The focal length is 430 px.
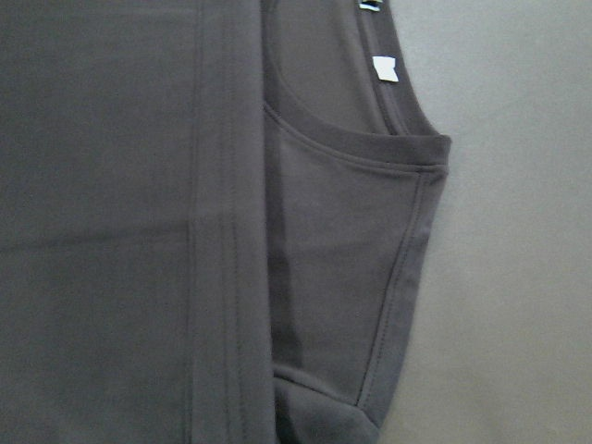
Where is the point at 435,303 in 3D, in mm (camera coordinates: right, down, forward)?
(67, 40, 208)

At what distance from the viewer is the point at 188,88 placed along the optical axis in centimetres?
25.4

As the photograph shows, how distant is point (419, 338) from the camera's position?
0.201 metres

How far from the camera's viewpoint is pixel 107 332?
0.199 metres

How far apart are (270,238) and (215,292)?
38 mm

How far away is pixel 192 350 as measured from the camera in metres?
0.197

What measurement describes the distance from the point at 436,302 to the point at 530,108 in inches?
5.35

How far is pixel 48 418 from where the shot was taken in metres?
0.184

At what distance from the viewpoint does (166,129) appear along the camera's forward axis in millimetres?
243

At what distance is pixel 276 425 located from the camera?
186 millimetres

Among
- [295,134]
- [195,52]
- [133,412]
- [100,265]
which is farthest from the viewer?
[195,52]

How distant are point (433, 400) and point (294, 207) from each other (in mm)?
113

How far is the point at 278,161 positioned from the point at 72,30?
162 mm

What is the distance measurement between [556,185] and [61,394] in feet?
0.880

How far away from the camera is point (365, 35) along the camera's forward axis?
27.1 centimetres

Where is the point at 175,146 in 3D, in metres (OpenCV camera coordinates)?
(-0.068, -0.041, 0.239)

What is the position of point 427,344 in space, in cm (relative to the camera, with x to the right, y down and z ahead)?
(6.1, 5.8, 20.0)

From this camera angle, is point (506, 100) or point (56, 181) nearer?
point (56, 181)

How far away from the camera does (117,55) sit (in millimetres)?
263

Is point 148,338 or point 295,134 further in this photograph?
point 295,134

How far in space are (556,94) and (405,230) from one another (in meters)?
0.135

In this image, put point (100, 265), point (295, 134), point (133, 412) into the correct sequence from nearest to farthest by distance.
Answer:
1. point (133, 412)
2. point (100, 265)
3. point (295, 134)

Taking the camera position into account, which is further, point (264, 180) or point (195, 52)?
point (195, 52)
